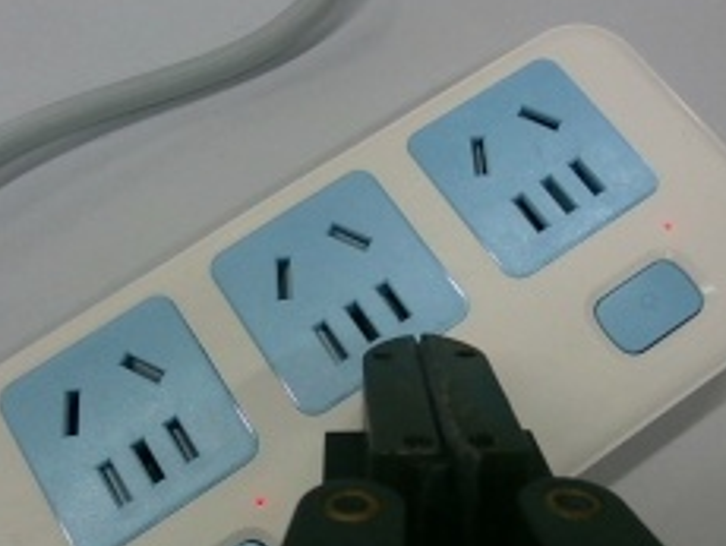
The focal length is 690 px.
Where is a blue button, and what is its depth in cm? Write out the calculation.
Pixel: (654, 304)
Endpoints: (629, 278), (667, 332)
Size in pixels = √((667 − 629)² + (332 − 278)²) = 66 px
Physical size ≈ 1.1 cm
Distance = focal length × physical size / size in pixels = 690 × 1.1 / 66 = 11.5 cm
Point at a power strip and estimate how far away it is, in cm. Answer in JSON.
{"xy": [547, 225], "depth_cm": 12.1}
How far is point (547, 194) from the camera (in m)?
0.123
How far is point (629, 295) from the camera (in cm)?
11.7
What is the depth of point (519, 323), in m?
0.116
